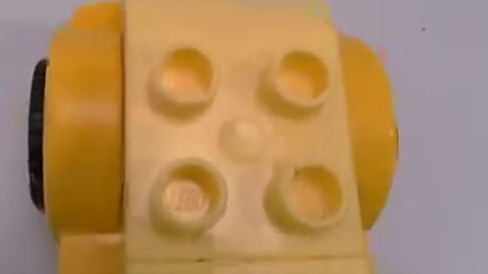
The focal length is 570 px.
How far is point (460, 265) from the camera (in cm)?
11.9
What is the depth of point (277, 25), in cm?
8.8
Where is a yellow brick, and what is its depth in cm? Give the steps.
Location: (241, 153)
Endpoints: (124, 125), (347, 120)
Apparent span = sqrt((347 - 124)^2 + (125 - 120)^2) = 223 px
Physical span ≈ 3.2 cm
Distance = focal length * physical span / apparent span = 570 * 3.2 / 223 = 8.2 cm
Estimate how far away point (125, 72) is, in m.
0.083
